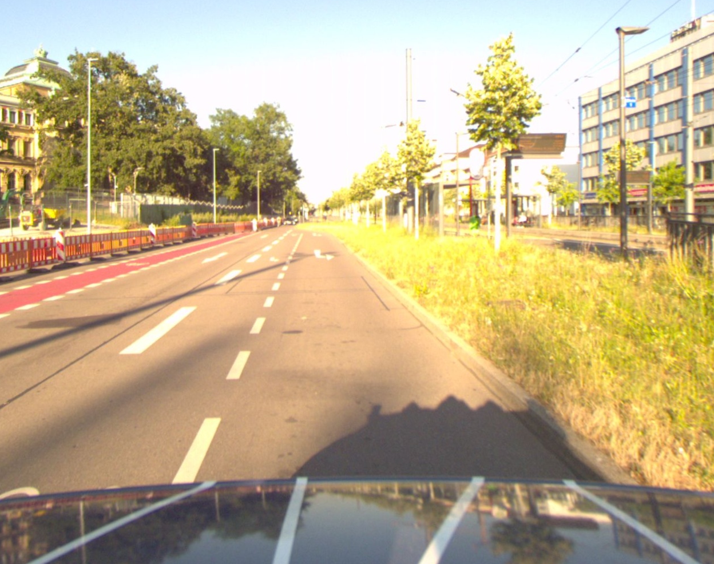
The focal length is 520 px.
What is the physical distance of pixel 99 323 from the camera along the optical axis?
832 cm

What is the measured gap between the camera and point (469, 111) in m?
12.7

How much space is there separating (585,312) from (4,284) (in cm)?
1378

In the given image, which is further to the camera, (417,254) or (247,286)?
(417,254)

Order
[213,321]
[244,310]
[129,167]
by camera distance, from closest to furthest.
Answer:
1. [213,321]
2. [244,310]
3. [129,167]

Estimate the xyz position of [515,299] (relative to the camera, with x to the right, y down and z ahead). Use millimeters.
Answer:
(2515, 245, 8968)

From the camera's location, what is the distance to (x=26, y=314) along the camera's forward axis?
922 centimetres

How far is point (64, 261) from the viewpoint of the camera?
1676cm

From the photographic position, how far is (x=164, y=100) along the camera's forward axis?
6870 centimetres

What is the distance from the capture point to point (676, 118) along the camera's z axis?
2188 inches

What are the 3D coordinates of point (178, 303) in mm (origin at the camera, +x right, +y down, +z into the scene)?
(-3587, 422, 10107)

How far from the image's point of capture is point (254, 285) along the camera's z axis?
40.9ft

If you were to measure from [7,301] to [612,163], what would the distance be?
34.0 meters

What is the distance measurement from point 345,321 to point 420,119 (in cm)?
1627

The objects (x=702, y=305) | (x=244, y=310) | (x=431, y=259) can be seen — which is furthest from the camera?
(x=431, y=259)

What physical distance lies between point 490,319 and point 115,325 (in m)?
5.75

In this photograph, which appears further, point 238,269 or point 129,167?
point 129,167

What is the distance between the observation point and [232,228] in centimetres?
4882

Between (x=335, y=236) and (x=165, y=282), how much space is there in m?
21.9

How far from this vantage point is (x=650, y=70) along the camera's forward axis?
192 ft

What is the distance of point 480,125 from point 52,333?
10.4 metres

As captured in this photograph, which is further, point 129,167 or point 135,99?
point 135,99

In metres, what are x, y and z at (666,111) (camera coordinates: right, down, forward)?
(32.13, -18.17, 56.91)
